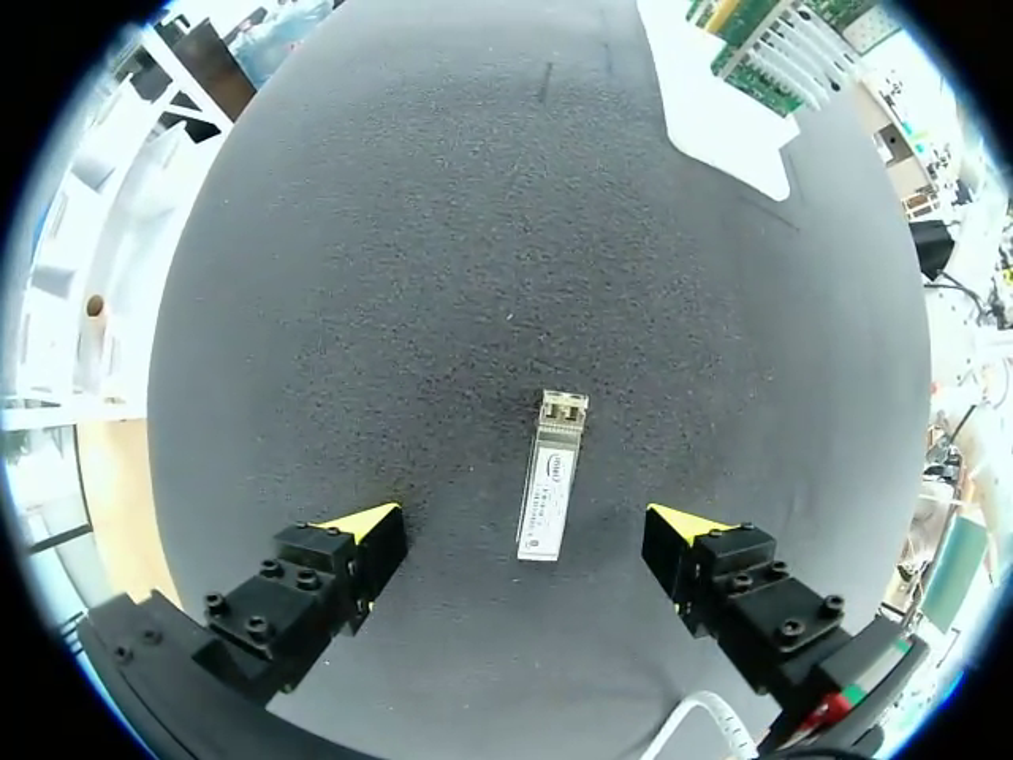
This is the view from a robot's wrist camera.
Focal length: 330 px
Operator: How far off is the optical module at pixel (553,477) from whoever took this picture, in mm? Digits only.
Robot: 100
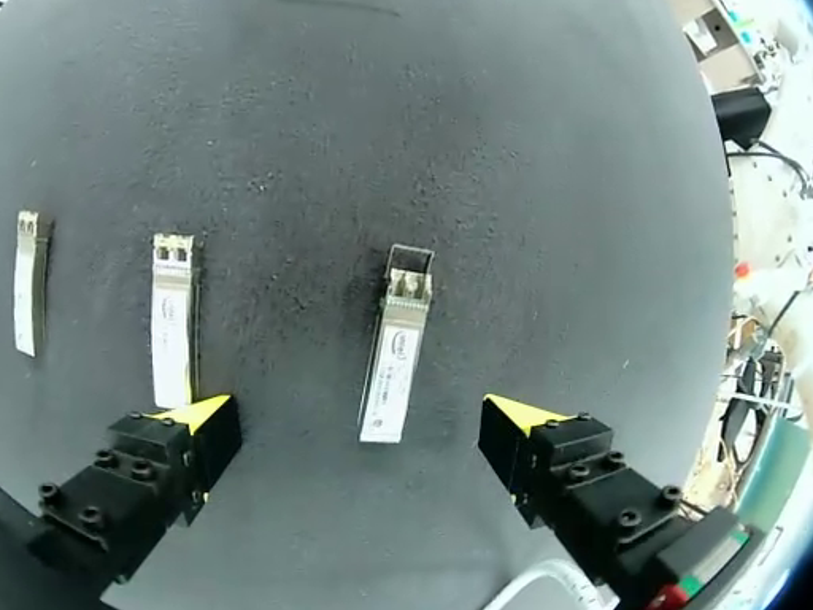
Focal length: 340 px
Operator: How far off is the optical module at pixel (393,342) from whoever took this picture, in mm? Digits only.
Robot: 99
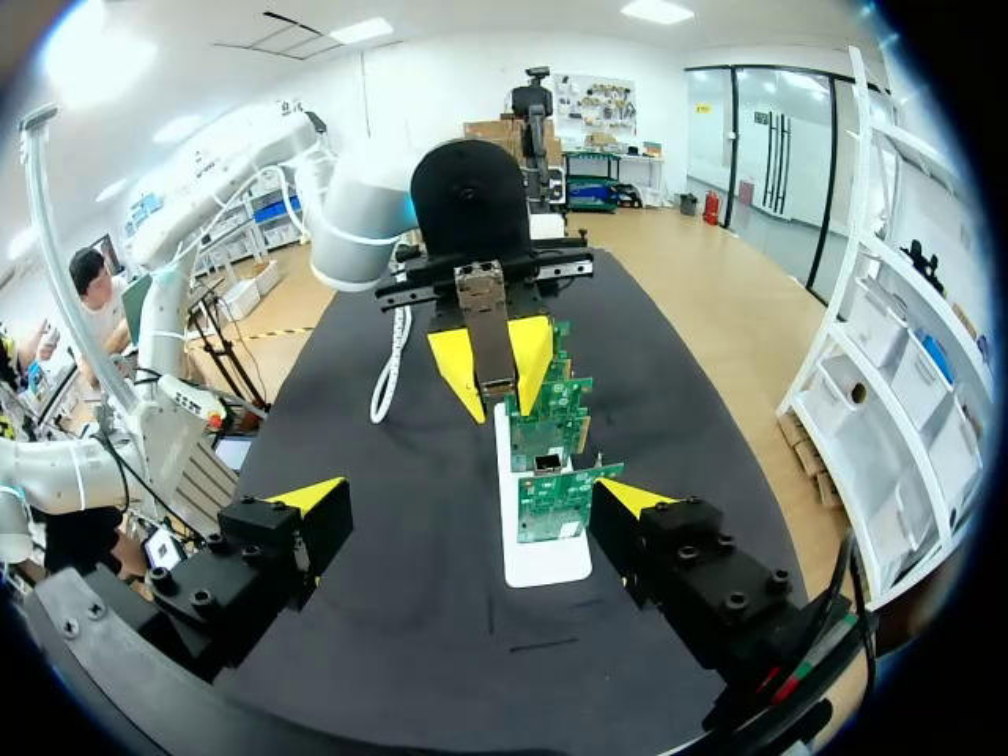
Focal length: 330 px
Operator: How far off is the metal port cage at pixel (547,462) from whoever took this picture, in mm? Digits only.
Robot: 185
